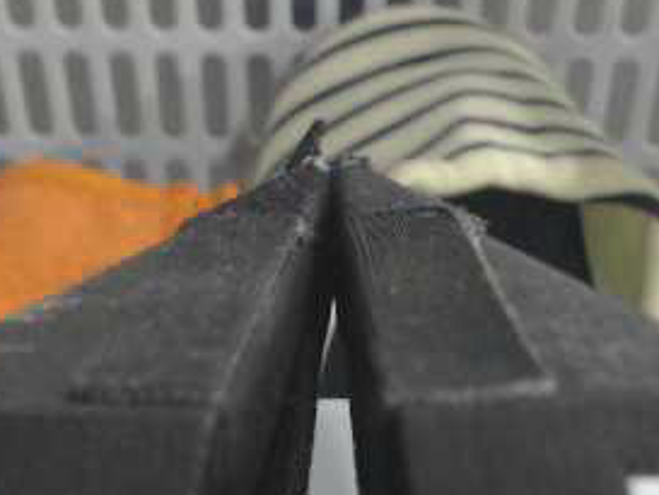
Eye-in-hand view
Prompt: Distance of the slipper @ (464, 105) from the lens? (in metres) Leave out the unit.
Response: 0.431

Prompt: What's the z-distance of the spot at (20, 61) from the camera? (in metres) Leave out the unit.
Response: 0.532

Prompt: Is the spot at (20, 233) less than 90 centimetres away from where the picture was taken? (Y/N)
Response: Y

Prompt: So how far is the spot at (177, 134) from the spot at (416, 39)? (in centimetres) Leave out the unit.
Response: 11.3

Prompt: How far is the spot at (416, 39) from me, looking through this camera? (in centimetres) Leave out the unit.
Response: 47.9

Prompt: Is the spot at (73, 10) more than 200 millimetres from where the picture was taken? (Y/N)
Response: Y

